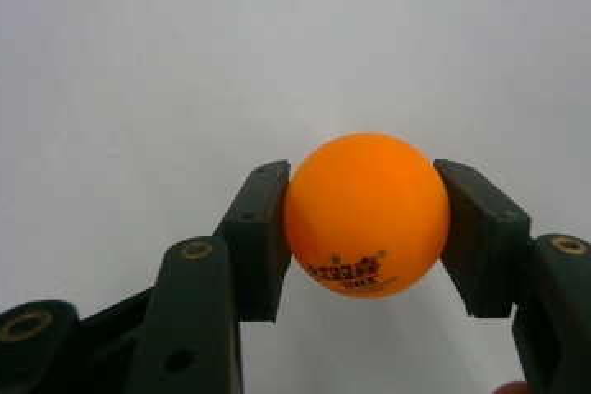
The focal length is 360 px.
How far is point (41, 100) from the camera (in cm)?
17.5
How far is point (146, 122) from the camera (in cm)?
16.8
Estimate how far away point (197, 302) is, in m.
0.060
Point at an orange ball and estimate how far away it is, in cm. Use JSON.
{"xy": [366, 209], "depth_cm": 8.2}
